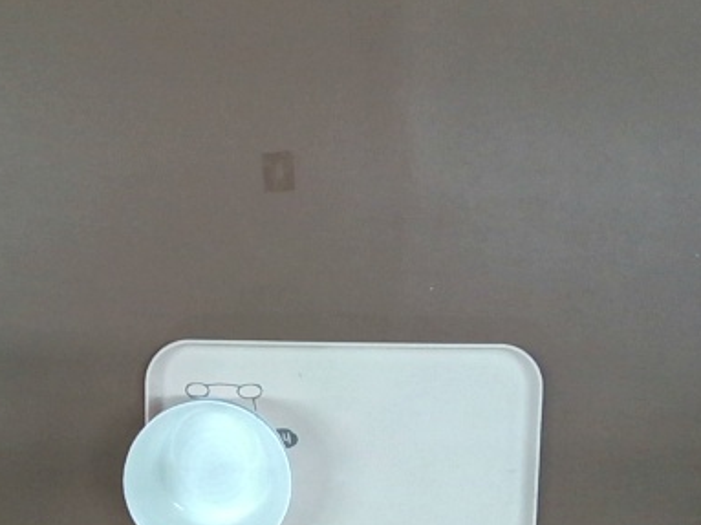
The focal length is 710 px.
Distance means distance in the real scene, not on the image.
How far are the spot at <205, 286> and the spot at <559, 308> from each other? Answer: about 0.274 meters
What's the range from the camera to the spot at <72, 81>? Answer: about 0.531 meters
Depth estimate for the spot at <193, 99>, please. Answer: about 0.539 meters
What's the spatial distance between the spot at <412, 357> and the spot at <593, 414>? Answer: about 0.152 meters
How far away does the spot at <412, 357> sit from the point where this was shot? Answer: about 0.554 meters
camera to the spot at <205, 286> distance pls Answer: about 0.541 meters
